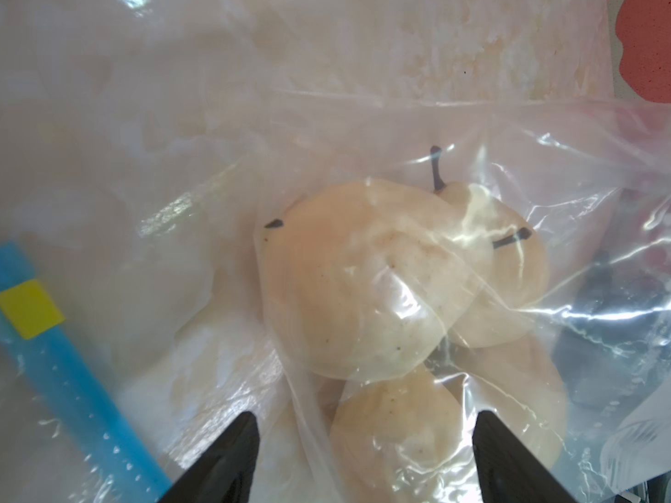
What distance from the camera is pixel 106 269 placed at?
0.370ft

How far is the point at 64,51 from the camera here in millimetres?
104

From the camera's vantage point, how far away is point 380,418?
0.424 ft

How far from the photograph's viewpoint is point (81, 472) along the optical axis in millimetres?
113

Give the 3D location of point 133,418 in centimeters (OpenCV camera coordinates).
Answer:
(-7.1, 5.6, 12.0)

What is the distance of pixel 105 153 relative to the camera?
11.1 centimetres

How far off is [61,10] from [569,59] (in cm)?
43.2

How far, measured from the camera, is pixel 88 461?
113 mm

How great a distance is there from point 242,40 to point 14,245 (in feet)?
0.334

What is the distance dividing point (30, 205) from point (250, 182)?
66mm

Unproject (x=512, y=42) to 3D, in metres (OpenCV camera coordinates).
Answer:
(0.152, -0.168, 0.248)

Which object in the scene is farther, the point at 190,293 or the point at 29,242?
the point at 190,293

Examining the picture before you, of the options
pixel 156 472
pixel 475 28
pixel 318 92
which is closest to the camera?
pixel 156 472

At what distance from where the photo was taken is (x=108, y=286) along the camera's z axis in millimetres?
113

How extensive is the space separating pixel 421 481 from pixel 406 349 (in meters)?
0.062

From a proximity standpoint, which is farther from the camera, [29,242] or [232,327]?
[232,327]

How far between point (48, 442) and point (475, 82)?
11.32 inches

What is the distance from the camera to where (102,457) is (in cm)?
11.5

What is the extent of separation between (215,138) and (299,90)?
4.6cm

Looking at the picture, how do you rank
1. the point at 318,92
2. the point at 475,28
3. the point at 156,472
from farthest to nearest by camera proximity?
the point at 475,28
the point at 318,92
the point at 156,472

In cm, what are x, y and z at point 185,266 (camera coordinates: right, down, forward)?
(-5.6, 0.5, 12.5)

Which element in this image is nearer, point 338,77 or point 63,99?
point 63,99

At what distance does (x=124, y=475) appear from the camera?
0.390 feet
